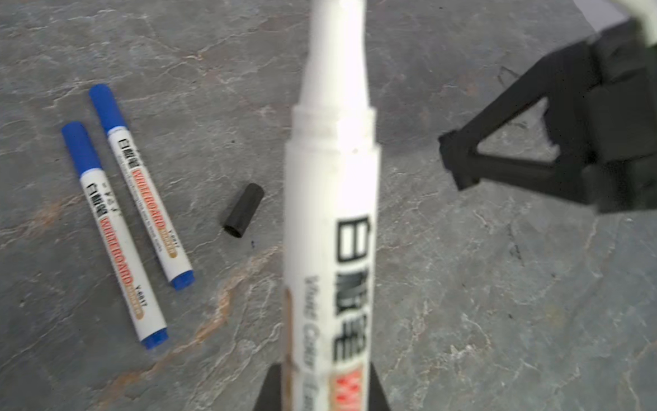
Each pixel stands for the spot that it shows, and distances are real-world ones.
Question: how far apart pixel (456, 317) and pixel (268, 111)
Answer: approx. 8.0 in

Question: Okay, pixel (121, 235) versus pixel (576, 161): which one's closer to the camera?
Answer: pixel (576, 161)

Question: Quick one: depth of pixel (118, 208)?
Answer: approx. 8.7 in

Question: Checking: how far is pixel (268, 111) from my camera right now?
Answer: approx. 11.6 in

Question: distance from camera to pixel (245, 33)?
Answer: approx. 12.5 in

